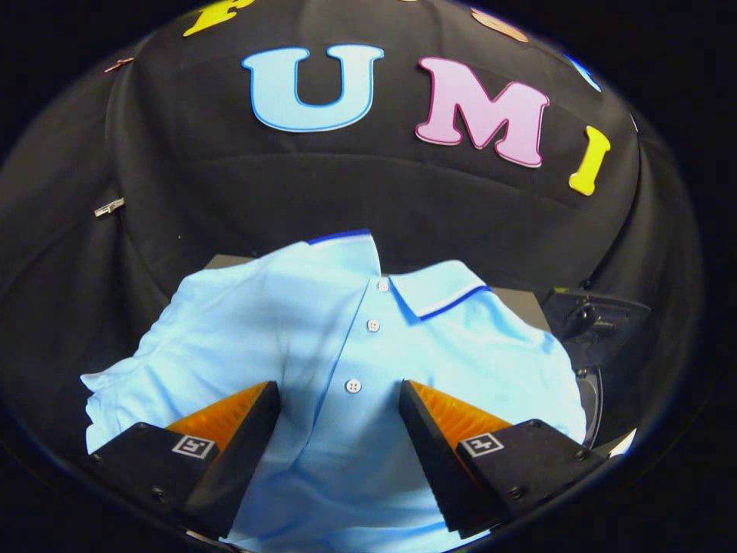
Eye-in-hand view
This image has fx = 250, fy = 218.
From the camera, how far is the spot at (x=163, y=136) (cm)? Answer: It's 42.1 centimeters away.
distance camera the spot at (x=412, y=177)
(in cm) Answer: Looks like 61.6 centimeters.
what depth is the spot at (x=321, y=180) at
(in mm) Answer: Looks like 607 millimeters.
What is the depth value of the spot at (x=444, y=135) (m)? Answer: I'd estimate 0.528 meters.
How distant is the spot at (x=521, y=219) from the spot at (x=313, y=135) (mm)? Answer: My estimate is 669 millimeters.
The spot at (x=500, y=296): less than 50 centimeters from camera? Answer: Yes.
